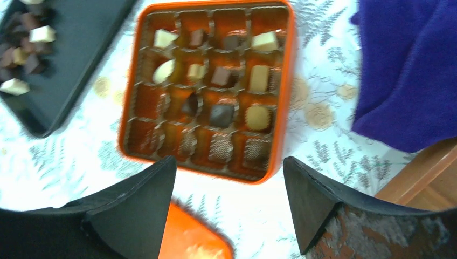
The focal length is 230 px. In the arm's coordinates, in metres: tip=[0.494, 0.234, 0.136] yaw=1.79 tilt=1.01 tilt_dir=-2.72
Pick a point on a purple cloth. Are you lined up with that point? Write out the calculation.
Purple cloth: at (405, 116)
Going straight down, the gripper lands at: (264, 159)
Offset right in the image: about 0.132 m
Offset up in the image: about 0.038 m
Image right, in the arm's axes = (cos(yaw), sin(yaw)) = (cos(1.79), sin(1.79)) = (-0.217, 0.976)
Image up, in the arm's axes = (-sin(yaw), cos(yaw)) = (-0.976, -0.217)
Move = offset right * image right + offset up * image up = 0.132 * (-0.217, 0.976) + 0.038 * (-0.976, -0.217) = (-0.066, 0.121) m
Goal = tip + move = (0.494, 0.234) + (-0.066, 0.121) = (0.428, 0.355) m
Length of the move = sqrt((-0.066)^2 + 0.121^2) = 0.138 m
Lined up (within 0.02 m)? 0.138 >= 0.02, so no
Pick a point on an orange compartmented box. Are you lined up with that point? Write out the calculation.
Orange compartmented box: at (208, 93)
Going straight down, the gripper lands at: (264, 159)
Offset right in the image: about -0.056 m
Offset up in the image: about 0.074 m
Image right, in the arm's axes = (cos(yaw), sin(yaw)) = (cos(1.79), sin(1.79)) = (-0.217, 0.976)
Image up, in the arm's axes = (-sin(yaw), cos(yaw)) = (-0.976, -0.217)
Move = offset right * image right + offset up * image up = -0.056 * (-0.217, 0.976) + 0.074 * (-0.976, -0.217) = (-0.060, -0.071) m
Goal = tip + move = (0.494, 0.234) + (-0.060, -0.071) = (0.434, 0.163) m
Length of the move = sqrt((-0.060)^2 + (-0.071)^2) = 0.093 m
Lined up (within 0.02 m)? 0.093 >= 0.02, so no
